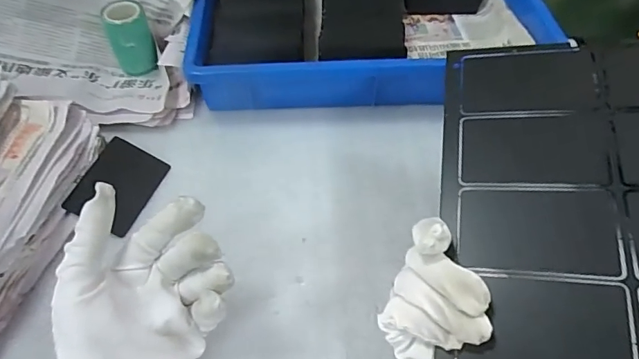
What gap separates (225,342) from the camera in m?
0.32

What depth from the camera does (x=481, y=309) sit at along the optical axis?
257 mm

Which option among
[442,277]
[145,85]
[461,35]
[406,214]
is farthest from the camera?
[461,35]

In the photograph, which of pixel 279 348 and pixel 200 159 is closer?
pixel 279 348

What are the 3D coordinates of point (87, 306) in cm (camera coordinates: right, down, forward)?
(-13.3, 7.3, 24.3)

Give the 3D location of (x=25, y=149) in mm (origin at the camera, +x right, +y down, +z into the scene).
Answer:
(-239, -25, 344)

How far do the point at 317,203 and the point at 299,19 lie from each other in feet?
0.67

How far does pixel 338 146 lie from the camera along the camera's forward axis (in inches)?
16.90

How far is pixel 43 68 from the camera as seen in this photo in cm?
43.9

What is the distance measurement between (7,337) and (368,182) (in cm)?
31.4

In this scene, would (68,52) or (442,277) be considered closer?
(442,277)

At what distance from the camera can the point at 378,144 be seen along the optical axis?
0.43 m

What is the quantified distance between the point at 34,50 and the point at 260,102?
247 millimetres

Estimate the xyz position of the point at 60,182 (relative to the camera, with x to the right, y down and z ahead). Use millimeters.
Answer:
(-213, 2, 350)

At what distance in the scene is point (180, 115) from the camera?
1.458ft

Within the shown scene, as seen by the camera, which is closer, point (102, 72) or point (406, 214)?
point (406, 214)

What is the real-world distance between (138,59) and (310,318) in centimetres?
31.6

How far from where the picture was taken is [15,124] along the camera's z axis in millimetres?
359

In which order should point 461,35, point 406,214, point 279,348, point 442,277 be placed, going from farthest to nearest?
point 461,35 → point 406,214 → point 279,348 → point 442,277

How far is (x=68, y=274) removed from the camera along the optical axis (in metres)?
0.24

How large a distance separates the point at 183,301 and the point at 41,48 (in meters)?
0.34

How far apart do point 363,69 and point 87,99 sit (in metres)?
0.27

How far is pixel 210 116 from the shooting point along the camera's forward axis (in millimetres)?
446
